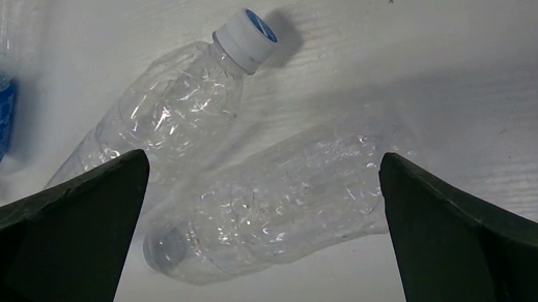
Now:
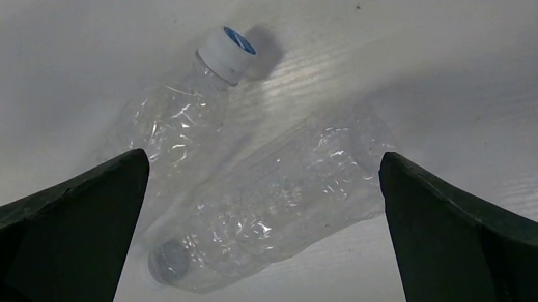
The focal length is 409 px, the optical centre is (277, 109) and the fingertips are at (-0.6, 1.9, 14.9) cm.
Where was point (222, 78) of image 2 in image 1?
[239, 65]
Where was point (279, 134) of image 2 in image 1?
[294, 130]
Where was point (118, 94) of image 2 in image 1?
[122, 70]
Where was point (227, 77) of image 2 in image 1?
[245, 65]
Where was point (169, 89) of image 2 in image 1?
[179, 71]
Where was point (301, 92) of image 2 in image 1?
[319, 84]
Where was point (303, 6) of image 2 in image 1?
out of view
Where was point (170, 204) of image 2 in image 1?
[170, 189]
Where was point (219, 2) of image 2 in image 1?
out of view
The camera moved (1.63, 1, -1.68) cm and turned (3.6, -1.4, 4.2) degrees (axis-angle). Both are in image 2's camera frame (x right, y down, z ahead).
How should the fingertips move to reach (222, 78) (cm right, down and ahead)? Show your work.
Same point in image 1: (239, 65)
Lens distortion: small
With the camera's turn undone = (239, 65) rotated by (-3.6, 1.4, -4.2) degrees = (247, 93)
Parallax in x = 247 - 222 = 25 px
Pixels from centre = 247 - 277 = -30 px
Depth = (focal length × move right - pixels from centre × move ahead) / parallax = (409 × 1.63 - (-30) × (-1.68)) / 25 = (666.67 - 50.4) / 25 = 616.27 / 25 = 24.7 cm
Right of the camera = (x - centre x) × depth / focal length = (222 - 277) × 24.7 / 409 = -3.3 cm
Down from the camera = (y - centre y) × depth / focal length = (78 - 109) × 24.7 / 409 = -1.9 cm
From the fingertips = (right, down, depth) - fingertips = (-3.3, -1.9, 24.7) - (-0.6, 1.9, 14.9) = (-2.7, -3.8, 9.8) cm
Between the fingers? no
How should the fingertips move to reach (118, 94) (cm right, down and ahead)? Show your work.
Same point in image 1: (122, 70)
Lens distortion: small
With the camera's turn undone = (122, 70) rotated by (-3.6, 1.4, -4.2) degrees = (132, 107)
Parallax in x = 132 - 118 = 14 px
Pixels from centre = 132 - 277 = -145 px
Depth = (focal length × move right - pixels from centre × move ahead) / parallax = (409 × 1.63 - (-145) × (-1.68)) / 14 = (666.67 - 243.6) / 14 = 423.07 / 14 = 30.2 cm
Right of the camera = (x - centre x) × depth / focal length = (118 - 277) × 30.2 / 409 = -11.7 cm
Down from the camera = (y - centre y) × depth / focal length = (94 - 109) × 30.2 / 409 = -1.1 cm
From the fingertips = (right, down, depth) - fingertips = (-11.7, -1.1, 30.2) - (-0.6, 1.9, 14.9) = (-11.1, -3.0, 15.3) cm
Between the fingers? no
